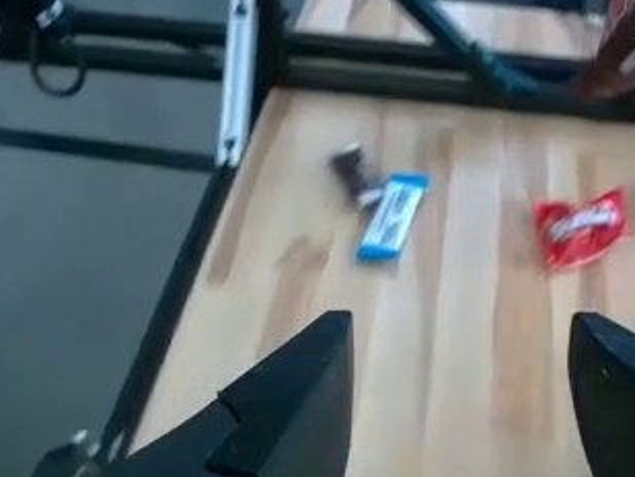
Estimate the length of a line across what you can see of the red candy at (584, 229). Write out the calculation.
Physical size ≈ 6.9 cm
Edges: (542, 238), (625, 222)
Size in pixels = sqrt((625 - 542)^2 + (238 - 222)^2) = 85 px
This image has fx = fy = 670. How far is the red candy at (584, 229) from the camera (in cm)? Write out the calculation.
Depth = focal length * physical size / size in pixels = 670 * 6.9 / 85 = 54.4 cm
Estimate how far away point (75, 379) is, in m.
1.350
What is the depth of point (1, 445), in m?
1.257
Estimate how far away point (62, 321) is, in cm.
143.1
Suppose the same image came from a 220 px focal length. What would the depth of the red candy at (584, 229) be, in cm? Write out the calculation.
Depth = focal length * physical size / size in pixels = 220 * 6.9 / 85 = 17.9 cm
